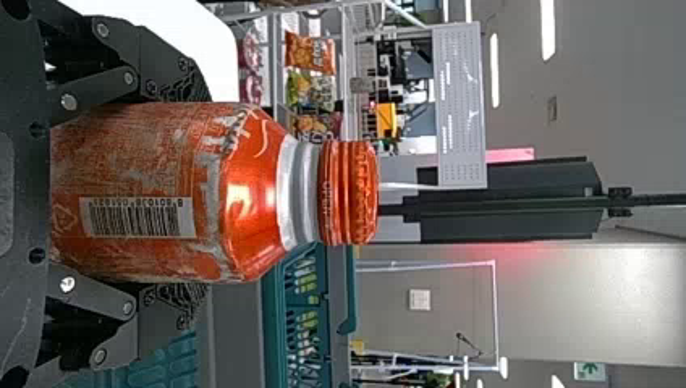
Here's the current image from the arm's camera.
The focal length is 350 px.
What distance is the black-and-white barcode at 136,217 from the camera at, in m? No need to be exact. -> About 0.11 m.
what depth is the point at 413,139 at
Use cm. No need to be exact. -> About 791 cm.
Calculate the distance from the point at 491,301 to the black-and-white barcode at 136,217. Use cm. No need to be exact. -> About 231 cm.
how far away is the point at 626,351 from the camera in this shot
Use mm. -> About 1969 mm.
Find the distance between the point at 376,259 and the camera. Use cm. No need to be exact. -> About 228 cm.
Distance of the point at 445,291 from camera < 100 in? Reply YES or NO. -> YES.
